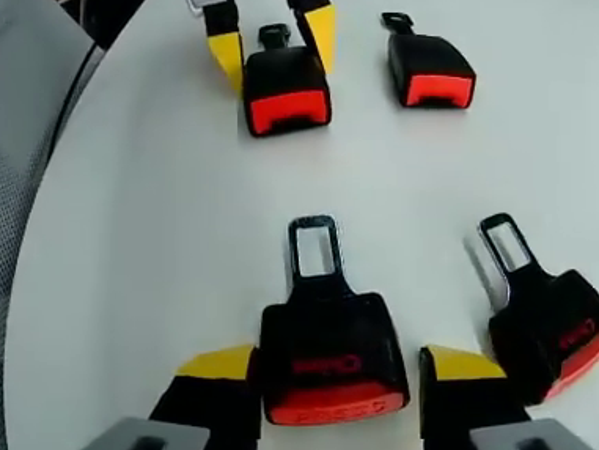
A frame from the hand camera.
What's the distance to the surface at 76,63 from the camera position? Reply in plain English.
The surface at 76,63 appears at a camera distance of 0.275 metres.
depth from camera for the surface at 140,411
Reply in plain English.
In camera coordinates, the surface at 140,411 has a depth of 0.119 metres.
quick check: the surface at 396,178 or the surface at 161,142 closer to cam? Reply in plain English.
Looking at the surface at 396,178 and the surface at 161,142, what sits nearer the lens is the surface at 396,178.
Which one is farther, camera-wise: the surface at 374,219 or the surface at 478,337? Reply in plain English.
Of the surface at 374,219 and the surface at 478,337, the one farther from the camera is the surface at 374,219.
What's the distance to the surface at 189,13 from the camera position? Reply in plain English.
The scene depth at the surface at 189,13 is 0.349 metres.
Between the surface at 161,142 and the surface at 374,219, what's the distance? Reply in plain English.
distance from the surface at 161,142 to the surface at 374,219 is roughly 0.150 metres
